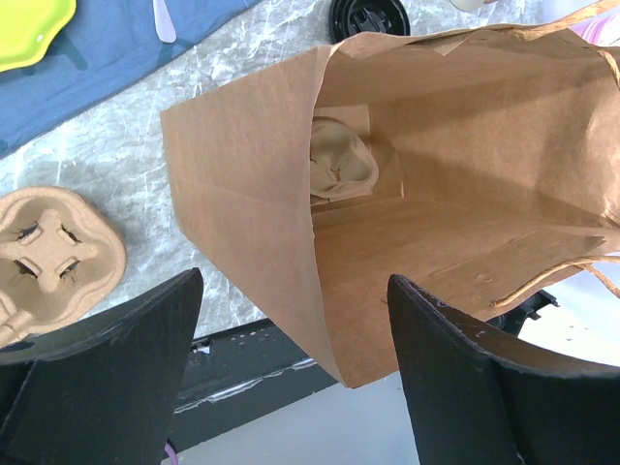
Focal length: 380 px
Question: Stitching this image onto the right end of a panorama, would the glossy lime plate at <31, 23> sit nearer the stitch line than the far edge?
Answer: yes

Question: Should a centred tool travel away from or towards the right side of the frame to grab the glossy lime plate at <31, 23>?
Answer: away from

